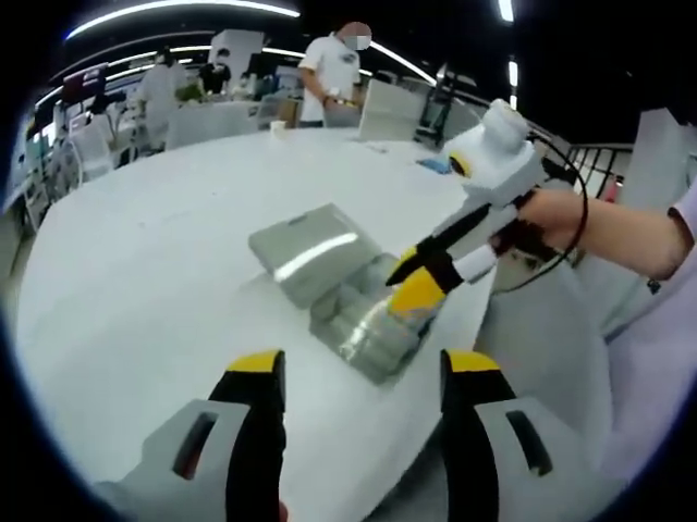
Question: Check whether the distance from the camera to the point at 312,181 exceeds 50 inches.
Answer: no

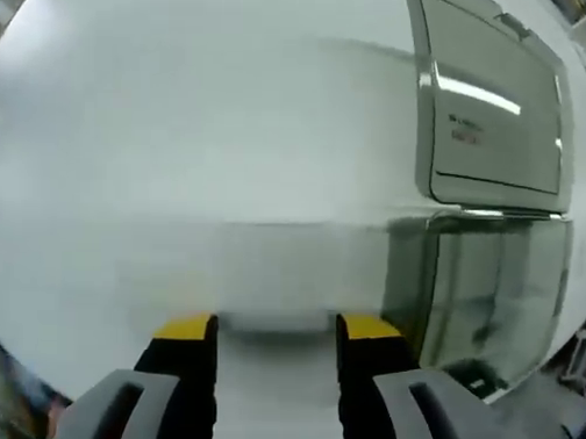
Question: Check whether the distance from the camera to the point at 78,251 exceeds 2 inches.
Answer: yes

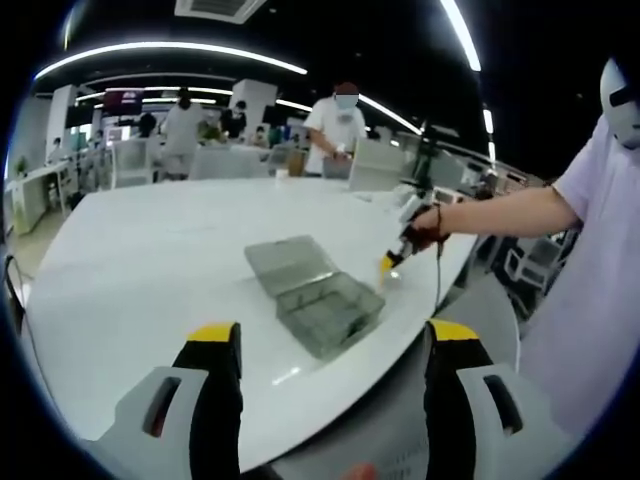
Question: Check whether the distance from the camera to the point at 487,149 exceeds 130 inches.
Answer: yes

